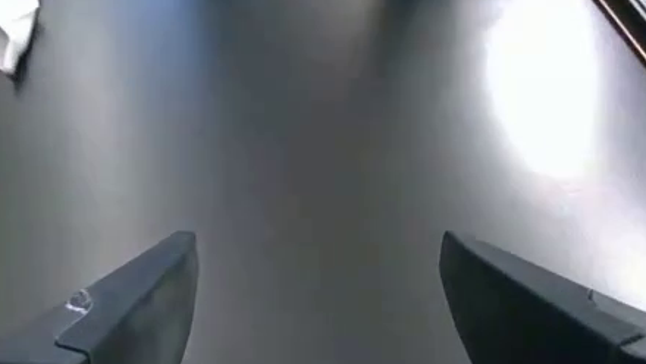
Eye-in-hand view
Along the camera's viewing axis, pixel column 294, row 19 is 394 mm out.
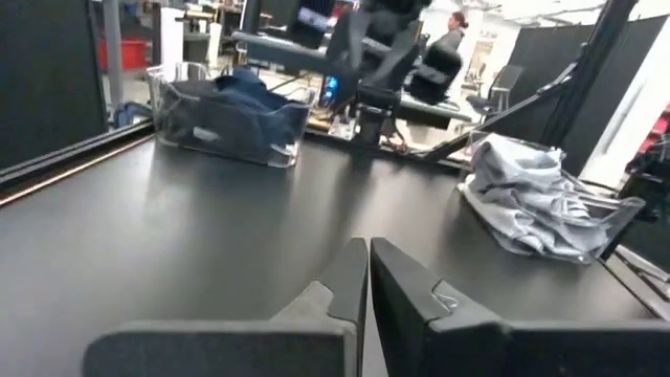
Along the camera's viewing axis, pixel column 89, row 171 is 445 mm out.
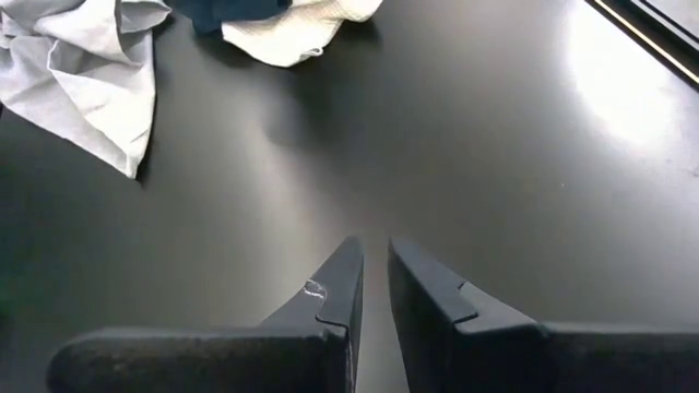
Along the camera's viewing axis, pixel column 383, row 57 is 404 mm out.
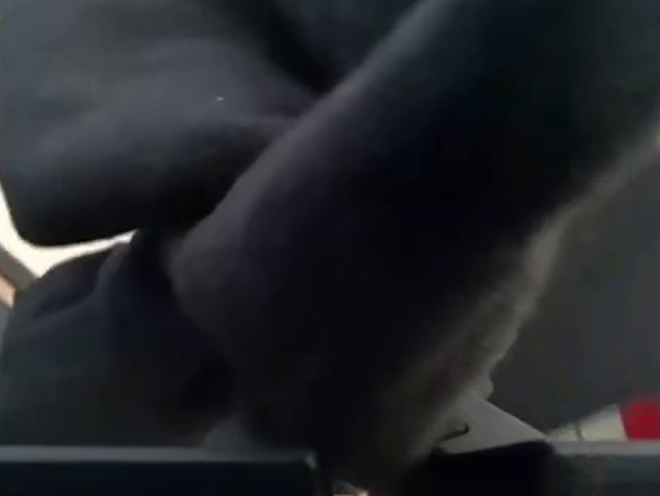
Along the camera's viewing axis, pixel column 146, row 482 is 33 mm out.
